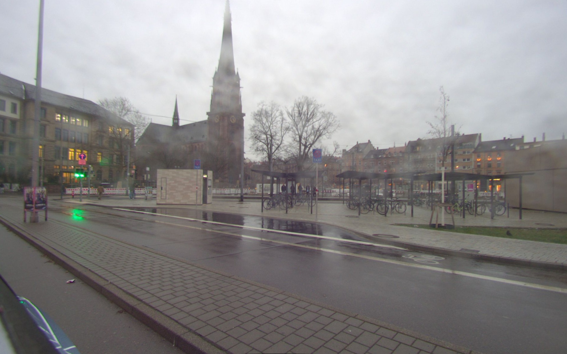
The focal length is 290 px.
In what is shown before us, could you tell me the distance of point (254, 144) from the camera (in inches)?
2607

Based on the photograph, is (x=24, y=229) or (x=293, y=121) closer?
(x=24, y=229)

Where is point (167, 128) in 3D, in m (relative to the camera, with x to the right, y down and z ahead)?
(-28.87, -11.92, 76.55)

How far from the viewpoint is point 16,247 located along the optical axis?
7.06 meters

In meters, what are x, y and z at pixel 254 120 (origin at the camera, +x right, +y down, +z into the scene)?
(-5.21, -11.52, 62.62)

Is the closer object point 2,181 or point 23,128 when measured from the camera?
point 2,181

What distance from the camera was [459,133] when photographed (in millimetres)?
12154

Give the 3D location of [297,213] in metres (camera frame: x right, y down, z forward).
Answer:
(1.14, 2.25, 18.44)

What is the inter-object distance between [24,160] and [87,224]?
63.3 m

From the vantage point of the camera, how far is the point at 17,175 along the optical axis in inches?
2320

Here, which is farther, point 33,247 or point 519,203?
point 519,203

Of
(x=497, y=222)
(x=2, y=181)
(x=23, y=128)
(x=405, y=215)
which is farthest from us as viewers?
(x=23, y=128)

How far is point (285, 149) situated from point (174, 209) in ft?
135

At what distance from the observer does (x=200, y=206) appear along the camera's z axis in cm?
2306

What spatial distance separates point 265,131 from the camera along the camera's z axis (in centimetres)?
6862

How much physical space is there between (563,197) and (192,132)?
972 inches

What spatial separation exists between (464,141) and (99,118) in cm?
7261

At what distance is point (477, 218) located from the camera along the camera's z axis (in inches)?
660

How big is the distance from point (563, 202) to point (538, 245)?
16125 mm

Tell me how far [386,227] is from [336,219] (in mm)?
3154

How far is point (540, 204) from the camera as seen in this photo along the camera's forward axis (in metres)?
21.2

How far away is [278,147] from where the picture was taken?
66.9 meters

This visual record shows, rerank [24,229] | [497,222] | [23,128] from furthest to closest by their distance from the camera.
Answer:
[23,128] → [497,222] → [24,229]
